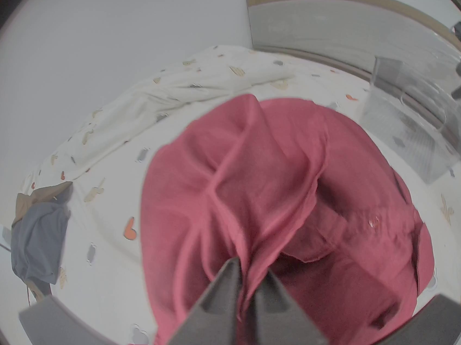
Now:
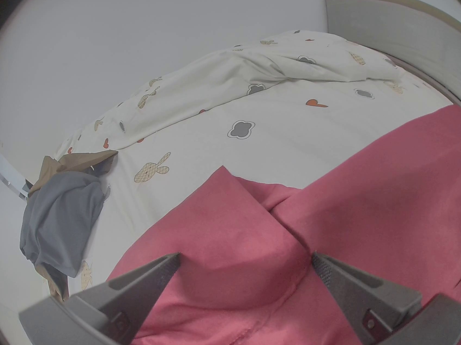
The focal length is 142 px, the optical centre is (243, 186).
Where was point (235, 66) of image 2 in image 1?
[143, 103]
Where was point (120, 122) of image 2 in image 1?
[71, 156]
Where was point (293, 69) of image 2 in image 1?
[184, 96]
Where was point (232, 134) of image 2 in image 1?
[138, 159]
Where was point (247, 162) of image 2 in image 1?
[141, 177]
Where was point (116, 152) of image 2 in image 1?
[71, 182]
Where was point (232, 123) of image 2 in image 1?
[140, 150]
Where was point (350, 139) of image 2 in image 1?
hidden
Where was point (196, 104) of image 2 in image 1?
[121, 137]
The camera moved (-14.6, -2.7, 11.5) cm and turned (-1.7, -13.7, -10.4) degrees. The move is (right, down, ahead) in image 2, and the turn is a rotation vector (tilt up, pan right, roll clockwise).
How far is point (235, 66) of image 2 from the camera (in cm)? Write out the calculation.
Match in image 1: (143, 103)
Lens distortion: too large to triangulate
Depth by eye ≈ 26.6 cm
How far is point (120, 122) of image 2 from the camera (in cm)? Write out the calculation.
Match in image 1: (71, 156)
Lens distortion: too large to triangulate
Depth by eye ≈ 37.4 cm
